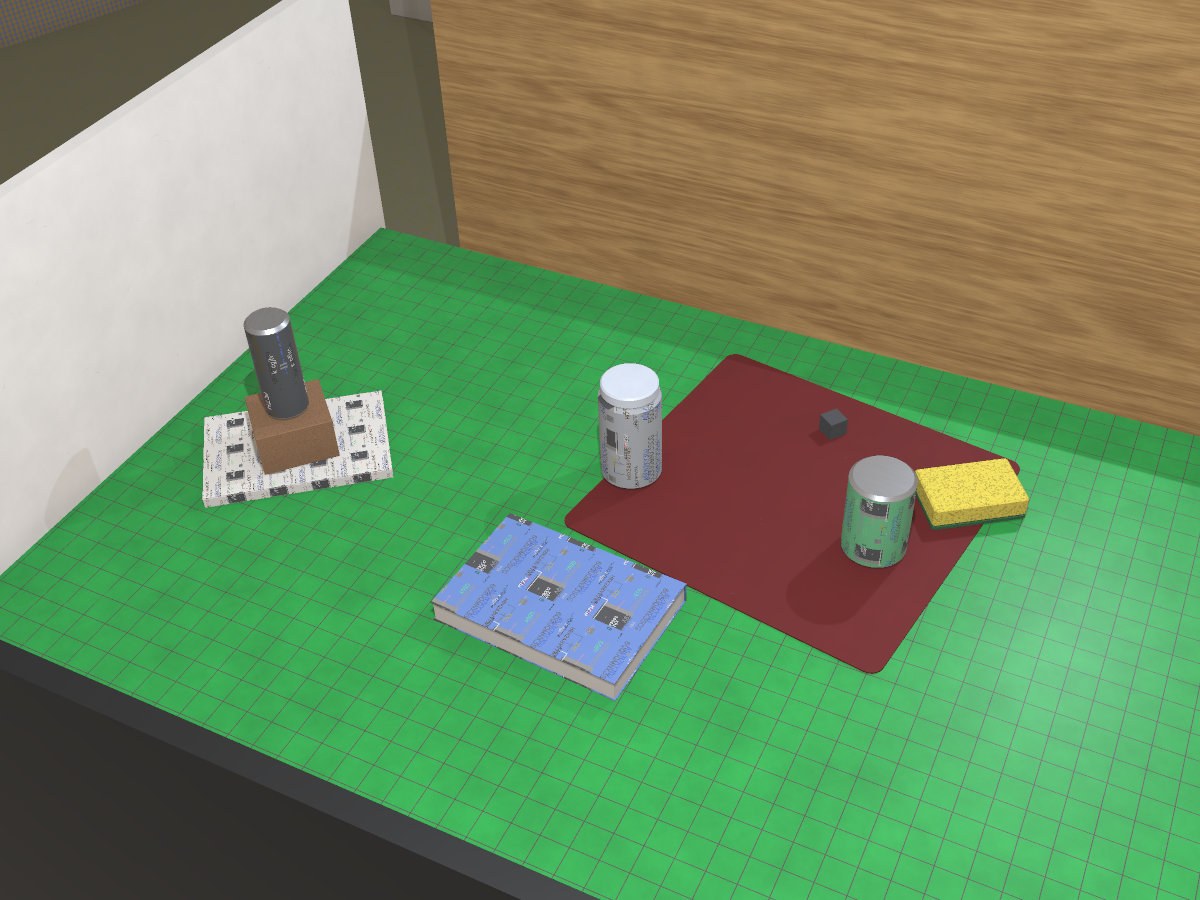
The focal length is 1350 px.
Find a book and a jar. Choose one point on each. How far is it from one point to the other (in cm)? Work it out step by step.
Book: at (561, 604), depth ≈ 145.3 cm
Jar: at (630, 425), depth ≈ 154.7 cm
Difference in the image plane ≈ 20.9 cm
Depth difference = 154.7 - 145.3 = 9.4 cm
Total distance = √(difference in the image plane² + depth difference²) = √(20.9² + 9.4²) = 22.9 cm
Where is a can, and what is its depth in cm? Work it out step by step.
Pixel: (878, 511)
Opposite edges: (868, 566), (887, 456)
Apparent size = √((887 - 868)² + (566 - 456)²) = 112 px
Real size ≈ 12.6 cm
Distance = focal length · real size / apparent size = 1350 · 12.6 / 112 = 151.9 cm
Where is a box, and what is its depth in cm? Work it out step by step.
Pixel: (293, 433)
Opposite edges: (254, 435), (330, 416)
Apparent size = √((330 - 254)² + (435 - 416)²) = 78 px
Real size ≈ 9.3 cm
Distance = focal length · real size / apparent size = 1350 · 9.3 / 78 = 161.0 cm
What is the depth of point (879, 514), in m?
1.452
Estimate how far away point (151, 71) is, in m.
3.941
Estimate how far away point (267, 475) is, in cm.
164.4
